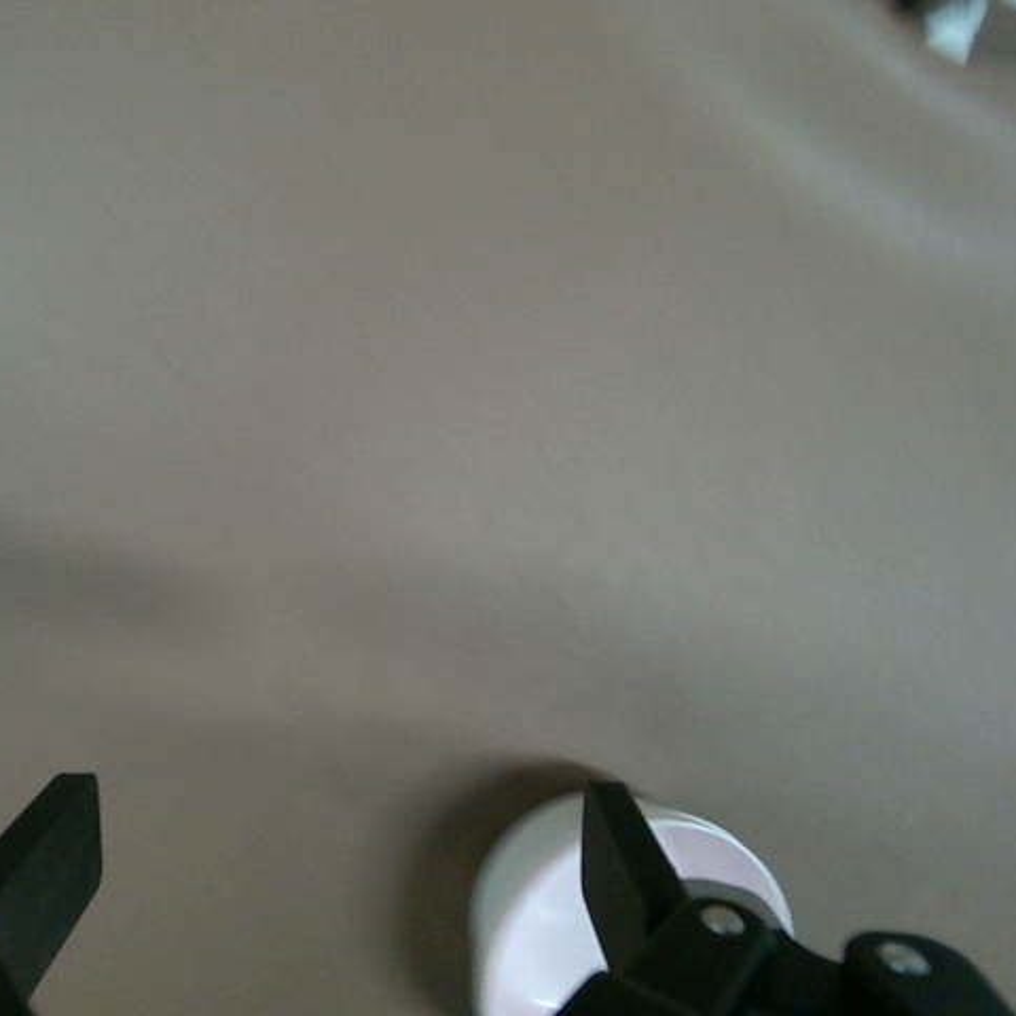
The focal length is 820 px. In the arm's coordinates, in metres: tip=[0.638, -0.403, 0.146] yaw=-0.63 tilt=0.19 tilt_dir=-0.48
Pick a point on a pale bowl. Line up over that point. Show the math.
Pale bowl: at (547, 932)
Going straight down, the gripper lands at: (293, 663)
Offset right in the picture ~ 0.085 m
Offset up in the picture ~ -0.094 m
Picture right, in the arm's axes = (cos(yaw), sin(yaw)) = (cos(-0.63), sin(-0.63)) = (0.808, -0.589)
Picture up, in the arm's axes = (-sin(yaw), cos(yaw)) = (0.589, 0.808)
Move = offset right * picture right + offset up * picture up = 0.085 * (0.808, -0.589) + (-0.094) * (0.589, 0.808) = (0.013, -0.126) m
Goal = tip + move = (0.638, -0.403) + (0.013, -0.126) = (0.651, -0.529) m
Length of the move = sqrt(0.013**2 + (-0.126)**2) = 0.127 m
Lined up to begin with (within 0.02 m)? 0.127 >= 0.02, so no
